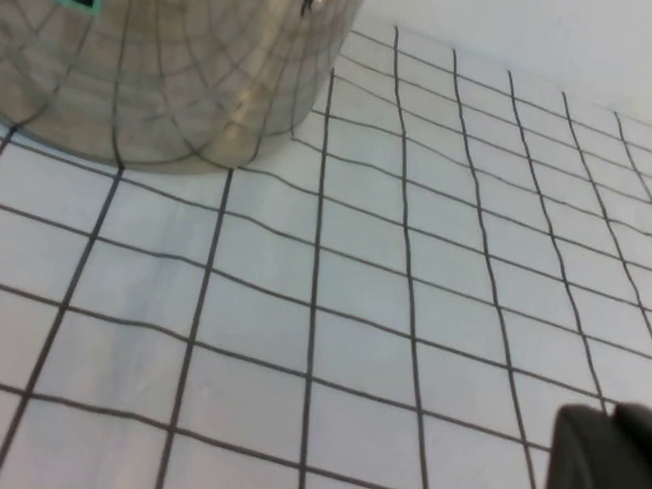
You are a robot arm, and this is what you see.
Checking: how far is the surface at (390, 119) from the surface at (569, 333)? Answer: 17.1 cm
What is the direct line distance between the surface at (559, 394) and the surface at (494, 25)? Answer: 31.5 cm
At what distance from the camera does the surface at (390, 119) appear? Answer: 47.3 cm
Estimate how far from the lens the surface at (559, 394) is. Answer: 35.1 cm
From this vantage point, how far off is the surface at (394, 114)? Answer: 47.8 cm
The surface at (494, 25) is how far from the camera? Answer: 56.6 cm
